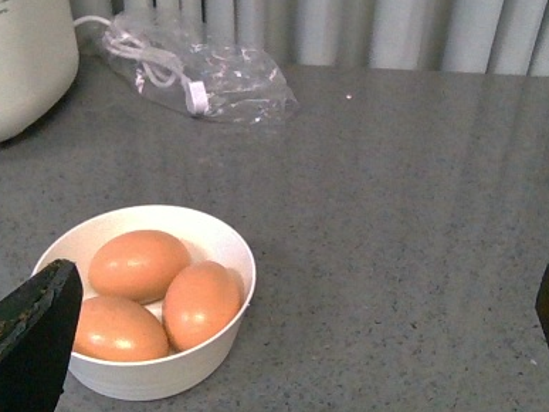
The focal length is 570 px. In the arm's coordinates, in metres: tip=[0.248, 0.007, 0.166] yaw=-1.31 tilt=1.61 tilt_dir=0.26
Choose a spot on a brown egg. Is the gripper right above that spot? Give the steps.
Brown egg: at (136, 264)
Spot straight below the gripper: below the picture
Gap right in the picture ≈ -0.075 m
Gap up in the picture ≈ 0.171 m
Picture right, in the arm's axes = (cos(yaw), sin(yaw)) = (cos(-1.31), sin(-1.31)) = (0.258, -0.966)
Picture up, in the arm's axes = (-sin(yaw), cos(yaw)) = (0.966, 0.258)
Move = gap right * picture right + gap up * picture up = -0.075 * (0.258, -0.966) + 0.171 * (0.966, 0.258) = (0.146, 0.117) m
Target = tip + move = (0.248, 0.007) + (0.146, 0.117) = (0.394, 0.124) m
Length of the move = sqrt(0.146^2 + 0.117^2) = 0.187 m
Lined up (within 0.02 m)? 0.187 >= 0.02, so no
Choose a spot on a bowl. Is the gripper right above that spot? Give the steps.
Bowl: at (146, 380)
Spot straight below the gripper: below the picture
Gap right in the picture ≈ -0.060 m
Gap up in the picture ≈ 0.104 m
Picture right, in the arm's axes = (cos(yaw), sin(yaw)) = (cos(-1.31), sin(-1.31)) = (0.258, -0.966)
Picture up, in the arm's axes = (-sin(yaw), cos(yaw)) = (0.966, 0.258)
Move = gap right * picture right + gap up * picture up = -0.060 * (0.258, -0.966) + 0.104 * (0.966, 0.258) = (0.085, 0.085) m
Target = tip + move = (0.248, 0.007) + (0.085, 0.085) = (0.333, 0.092) m
Length of the move = sqrt(0.085^2 + 0.085^2) = 0.120 m
Lined up (within 0.02 m)? 0.120 >= 0.02, so no
